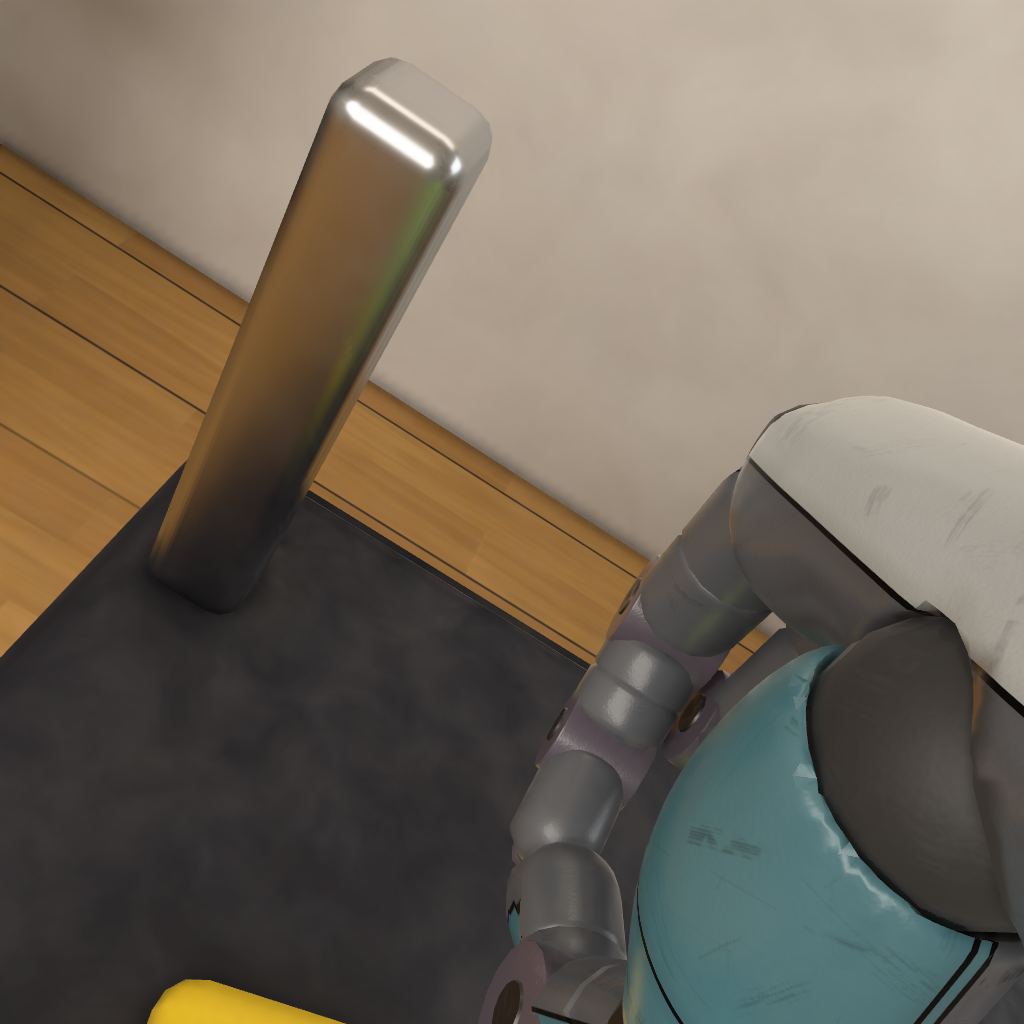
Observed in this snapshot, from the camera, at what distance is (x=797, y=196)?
1.451 meters

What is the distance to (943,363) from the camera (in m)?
1.544

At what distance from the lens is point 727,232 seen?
59.61 inches

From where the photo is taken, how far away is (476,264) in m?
1.672

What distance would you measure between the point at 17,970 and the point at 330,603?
217 mm

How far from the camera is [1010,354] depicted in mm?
1505

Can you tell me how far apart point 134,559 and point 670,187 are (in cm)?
122.7

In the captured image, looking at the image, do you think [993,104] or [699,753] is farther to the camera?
[993,104]

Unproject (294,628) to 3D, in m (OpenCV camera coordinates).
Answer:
(-0.110, 0.059, 0.492)

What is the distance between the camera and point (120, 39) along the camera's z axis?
5.267 ft

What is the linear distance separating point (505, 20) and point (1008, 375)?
94.3 cm

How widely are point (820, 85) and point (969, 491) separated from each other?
4.706ft

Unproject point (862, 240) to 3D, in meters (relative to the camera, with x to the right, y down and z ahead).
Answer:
(0.528, -0.409, 1.463)

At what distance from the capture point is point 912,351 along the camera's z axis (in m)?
1.546

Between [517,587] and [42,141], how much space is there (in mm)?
1187

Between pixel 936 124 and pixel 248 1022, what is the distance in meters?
1.401

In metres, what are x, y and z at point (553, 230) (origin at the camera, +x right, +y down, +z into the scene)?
(0.068, -0.462, 1.594)

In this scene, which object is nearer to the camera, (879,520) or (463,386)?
(879,520)

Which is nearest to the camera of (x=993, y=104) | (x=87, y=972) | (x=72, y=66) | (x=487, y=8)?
(x=87, y=972)

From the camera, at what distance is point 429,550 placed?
1.694 meters

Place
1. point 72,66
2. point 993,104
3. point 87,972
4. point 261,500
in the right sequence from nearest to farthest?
1. point 87,972
2. point 261,500
3. point 993,104
4. point 72,66

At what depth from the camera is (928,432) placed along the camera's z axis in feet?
0.396

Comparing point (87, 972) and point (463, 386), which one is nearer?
point (87, 972)
